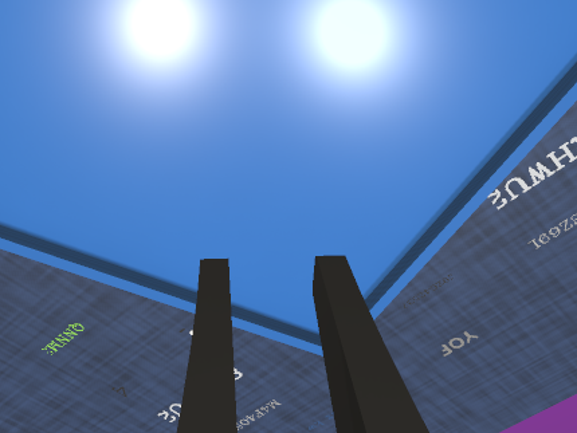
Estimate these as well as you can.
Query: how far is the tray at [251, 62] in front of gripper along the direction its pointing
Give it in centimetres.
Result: about 10 cm
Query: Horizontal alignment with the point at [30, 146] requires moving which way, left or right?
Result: left
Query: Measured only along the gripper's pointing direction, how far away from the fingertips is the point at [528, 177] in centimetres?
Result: about 11 cm
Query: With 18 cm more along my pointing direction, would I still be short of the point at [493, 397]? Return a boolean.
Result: false
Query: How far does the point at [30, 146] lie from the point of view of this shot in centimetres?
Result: about 22 cm
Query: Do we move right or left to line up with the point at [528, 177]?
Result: right
